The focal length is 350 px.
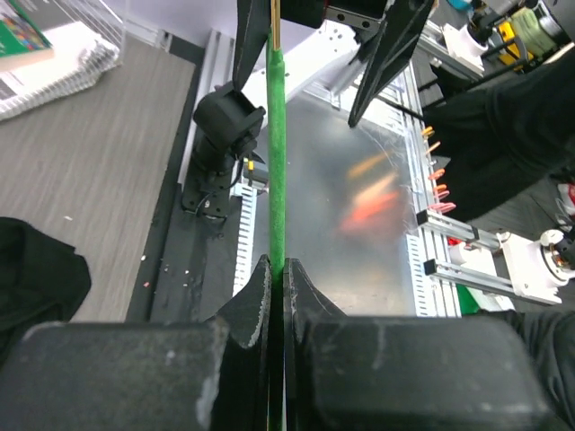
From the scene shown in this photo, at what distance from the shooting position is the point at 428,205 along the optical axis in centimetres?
80.9

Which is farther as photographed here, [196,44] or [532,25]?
[532,25]

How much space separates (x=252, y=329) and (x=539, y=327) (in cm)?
113.7

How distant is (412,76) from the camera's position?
1.038 meters

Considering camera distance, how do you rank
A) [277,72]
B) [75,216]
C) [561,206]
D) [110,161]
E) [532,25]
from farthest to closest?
[532,25] > [561,206] > [110,161] > [75,216] > [277,72]

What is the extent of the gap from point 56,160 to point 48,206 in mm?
67

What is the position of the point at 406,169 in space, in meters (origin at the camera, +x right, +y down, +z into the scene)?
(0.278, -0.113, 0.827)

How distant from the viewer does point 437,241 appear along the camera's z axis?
77.0cm

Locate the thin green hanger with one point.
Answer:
(277, 162)

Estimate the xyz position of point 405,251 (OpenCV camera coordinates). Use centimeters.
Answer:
(23.6, 6.9, 70.9)

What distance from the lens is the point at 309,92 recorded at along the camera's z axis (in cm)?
76.9

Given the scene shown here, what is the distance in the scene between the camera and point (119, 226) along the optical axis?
464mm

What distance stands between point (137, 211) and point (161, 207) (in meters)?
0.035

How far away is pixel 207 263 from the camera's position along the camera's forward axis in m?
0.501

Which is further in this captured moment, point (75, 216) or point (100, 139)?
point (100, 139)

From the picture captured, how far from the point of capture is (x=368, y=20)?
25.8 cm

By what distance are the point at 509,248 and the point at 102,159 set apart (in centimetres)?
86.4

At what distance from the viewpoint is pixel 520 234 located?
263.8 centimetres
